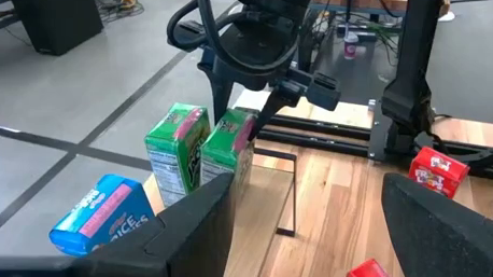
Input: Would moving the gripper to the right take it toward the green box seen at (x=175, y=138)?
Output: Nope
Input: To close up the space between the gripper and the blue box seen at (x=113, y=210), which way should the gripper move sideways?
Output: Left
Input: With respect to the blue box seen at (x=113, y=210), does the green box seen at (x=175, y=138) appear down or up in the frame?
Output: Up
